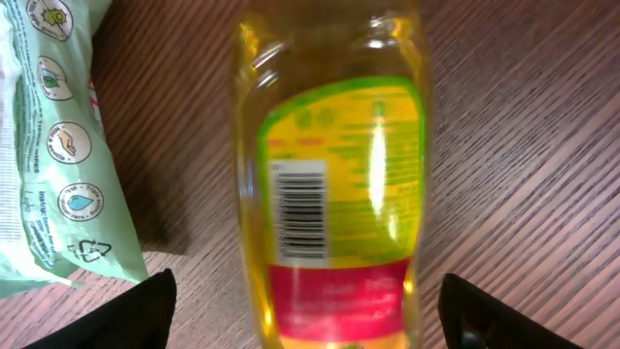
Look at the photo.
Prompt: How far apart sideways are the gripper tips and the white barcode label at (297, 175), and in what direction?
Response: Left by 0.2 cm

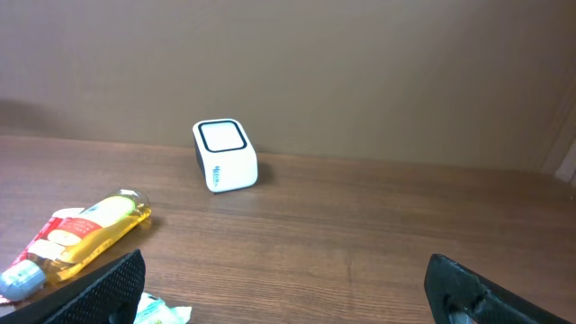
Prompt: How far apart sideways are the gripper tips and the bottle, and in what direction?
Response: Left by 22.7 cm

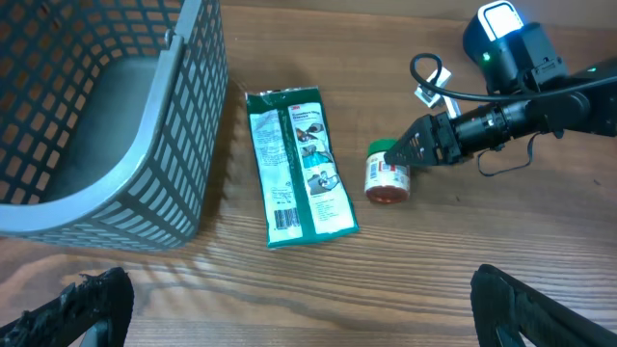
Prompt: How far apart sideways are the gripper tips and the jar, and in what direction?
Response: Right by 11.0 cm

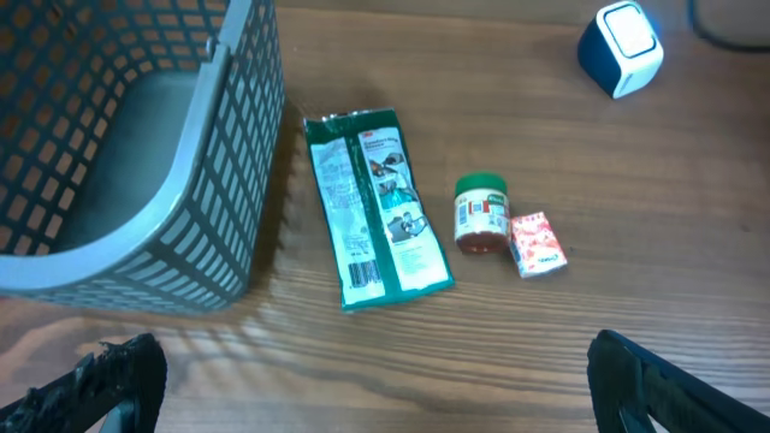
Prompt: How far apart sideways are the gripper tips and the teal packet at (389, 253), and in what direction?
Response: Right by 0.4 cm

